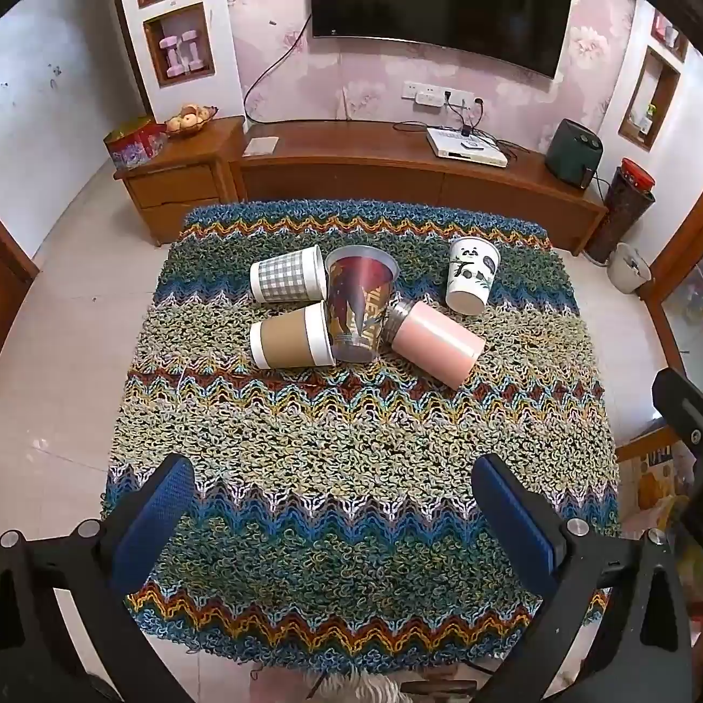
The panda cup @ (471, 276) is fixed in place; which horizontal direction should the checked cup @ (285, 276) be shifted to reach it?
right
So the gripper opens to 100 mm. Is the pink steel-rimmed cup @ (433, 343) narrow enough for it? Yes or no?
yes
Quick one: in the image, is the pink steel-rimmed cup @ (433, 343) right of the brown-sleeved cup @ (290, 337) or left of it?
right
Which way does the panda cup @ (471, 276) have to go in the picture to reach the knitted zigzag cloth @ (360, 448)? Up or down?
down
When the panda cup @ (471, 276) is moved to the knitted zigzag cloth @ (360, 448), does it go right or left in the photo?
left
